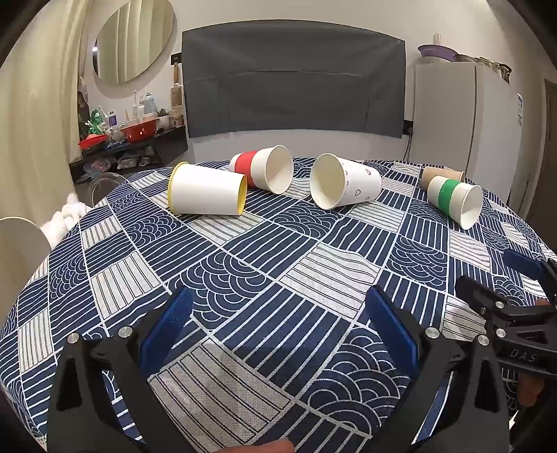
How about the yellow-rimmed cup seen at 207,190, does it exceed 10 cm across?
No.
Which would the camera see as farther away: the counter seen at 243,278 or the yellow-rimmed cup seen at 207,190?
The yellow-rimmed cup.
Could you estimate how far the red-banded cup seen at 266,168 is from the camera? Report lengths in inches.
12 in.
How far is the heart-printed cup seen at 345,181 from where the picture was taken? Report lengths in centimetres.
24 cm.
